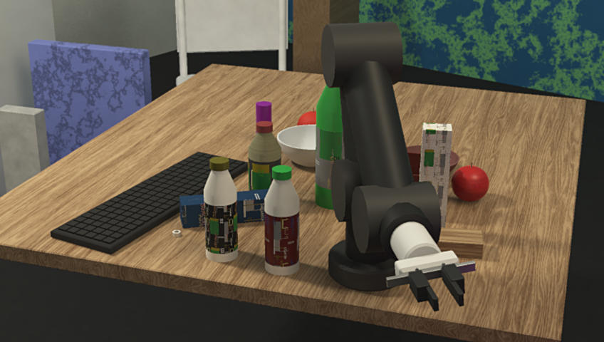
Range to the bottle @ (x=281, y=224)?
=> about 4.5 feet
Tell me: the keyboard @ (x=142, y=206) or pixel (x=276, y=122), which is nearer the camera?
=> the keyboard @ (x=142, y=206)
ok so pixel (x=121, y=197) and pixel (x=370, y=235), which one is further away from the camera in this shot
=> pixel (x=121, y=197)
